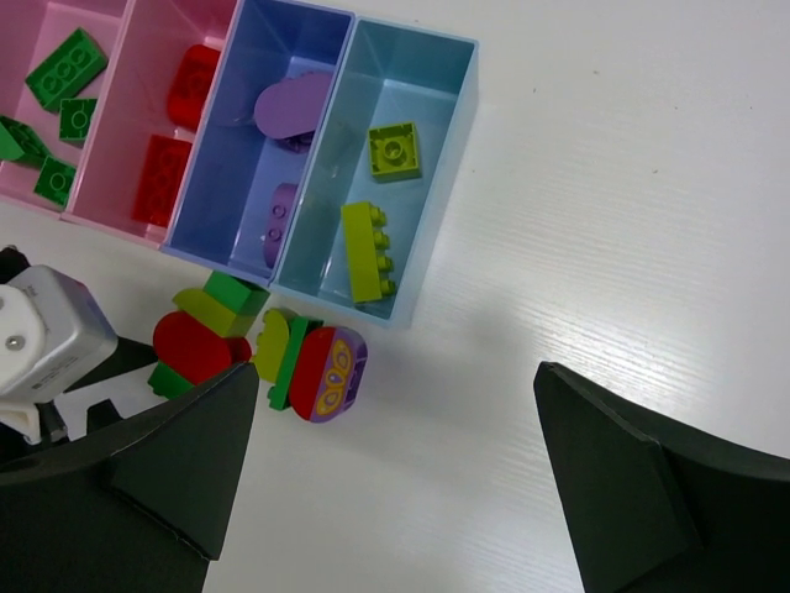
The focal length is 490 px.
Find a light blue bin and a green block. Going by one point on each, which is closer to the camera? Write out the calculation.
Light blue bin: pixel (401, 74), depth ~ 33.1 cm
Green block: pixel (69, 68), depth ~ 37.5 cm
Depths: 33.1 < 37.5
Closer: light blue bin
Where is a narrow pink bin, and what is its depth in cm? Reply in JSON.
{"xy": [161, 30], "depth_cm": 32.9}
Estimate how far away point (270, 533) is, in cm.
34.6
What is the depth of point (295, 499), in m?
0.345
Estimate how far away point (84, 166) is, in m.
0.307
